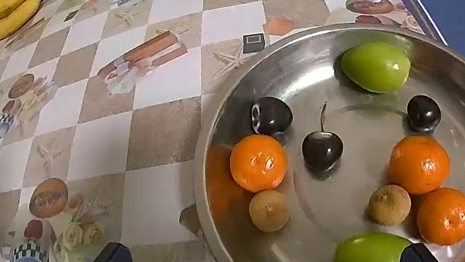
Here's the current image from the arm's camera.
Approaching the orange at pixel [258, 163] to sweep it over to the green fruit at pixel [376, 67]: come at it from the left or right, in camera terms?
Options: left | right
left
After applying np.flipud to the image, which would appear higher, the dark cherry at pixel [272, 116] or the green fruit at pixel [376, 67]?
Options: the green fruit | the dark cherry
the dark cherry
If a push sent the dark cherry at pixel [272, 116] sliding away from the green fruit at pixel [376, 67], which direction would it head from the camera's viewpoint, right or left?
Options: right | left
left
